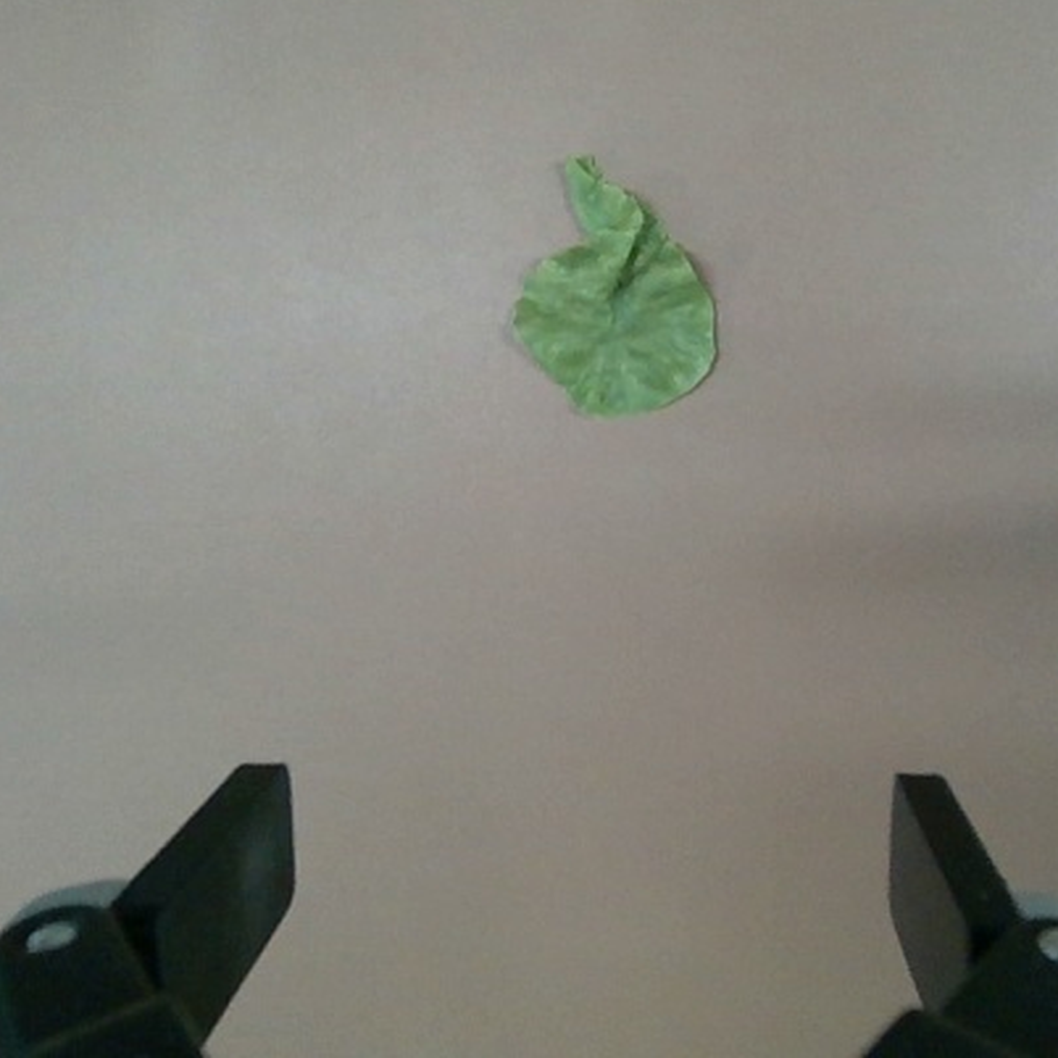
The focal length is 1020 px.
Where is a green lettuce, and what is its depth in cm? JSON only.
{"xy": [617, 311], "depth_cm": 58.6}
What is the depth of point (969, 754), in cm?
61.1
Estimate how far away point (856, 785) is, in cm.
61.4
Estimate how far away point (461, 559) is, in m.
0.606
